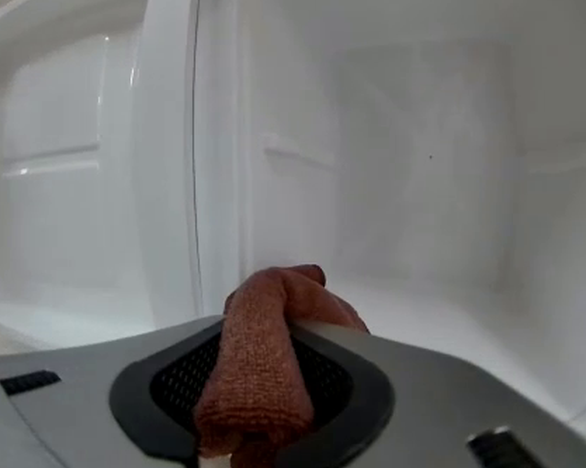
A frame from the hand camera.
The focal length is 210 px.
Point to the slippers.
The camera can't see the slippers from here.
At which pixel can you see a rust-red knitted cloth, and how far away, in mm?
(262, 370), 63 millimetres
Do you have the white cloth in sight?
no
